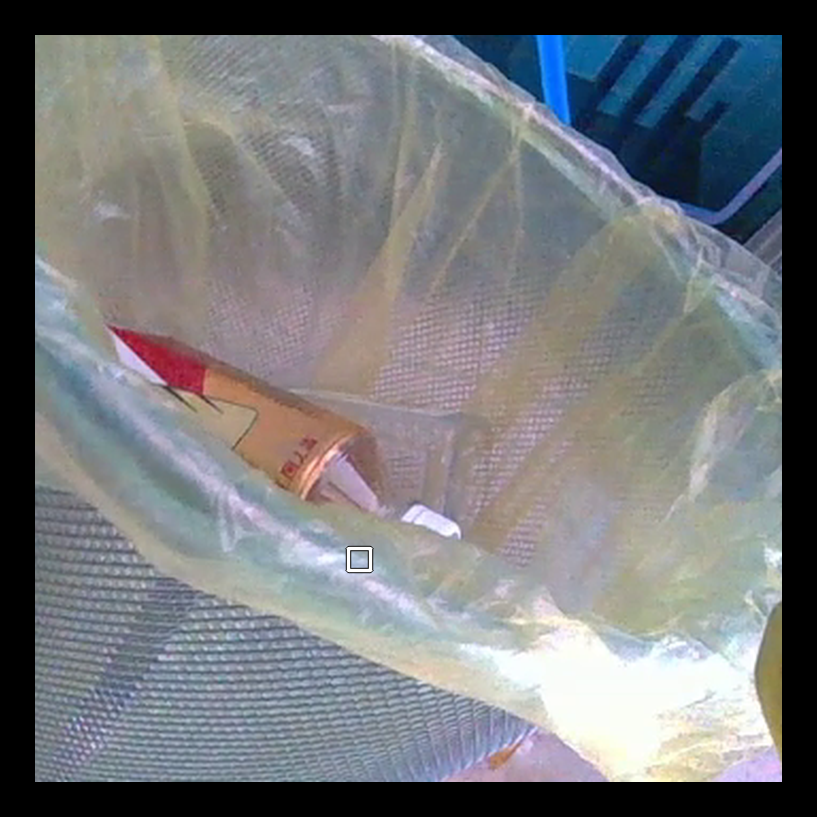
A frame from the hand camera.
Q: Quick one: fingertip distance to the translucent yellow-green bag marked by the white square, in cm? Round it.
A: 4cm
